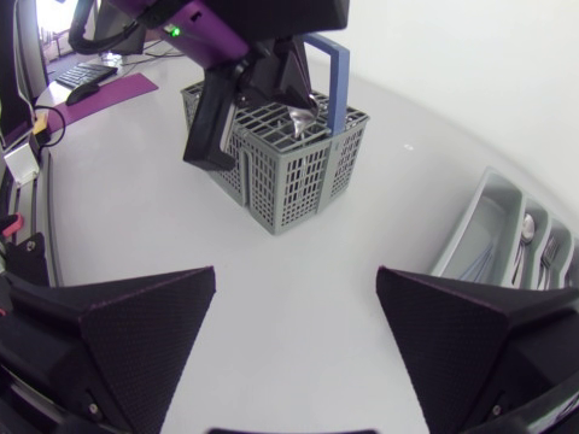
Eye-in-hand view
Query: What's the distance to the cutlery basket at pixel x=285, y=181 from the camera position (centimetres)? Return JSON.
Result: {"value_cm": 26}
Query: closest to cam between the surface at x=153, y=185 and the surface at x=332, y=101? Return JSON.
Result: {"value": "surface at x=332, y=101"}
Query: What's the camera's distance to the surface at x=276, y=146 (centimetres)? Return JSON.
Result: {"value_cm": 24}
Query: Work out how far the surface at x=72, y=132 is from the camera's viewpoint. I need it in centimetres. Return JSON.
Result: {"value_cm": 48}
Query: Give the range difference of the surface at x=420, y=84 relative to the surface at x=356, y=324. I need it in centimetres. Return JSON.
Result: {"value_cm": 40}
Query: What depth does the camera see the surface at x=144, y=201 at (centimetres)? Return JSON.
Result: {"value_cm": 35}
